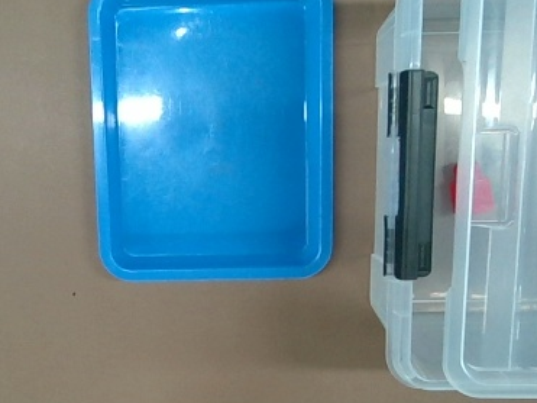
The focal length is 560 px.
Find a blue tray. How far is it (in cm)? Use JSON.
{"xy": [212, 67], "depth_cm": 63.5}
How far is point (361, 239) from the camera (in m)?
0.655
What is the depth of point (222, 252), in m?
0.664
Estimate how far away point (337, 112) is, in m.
0.636
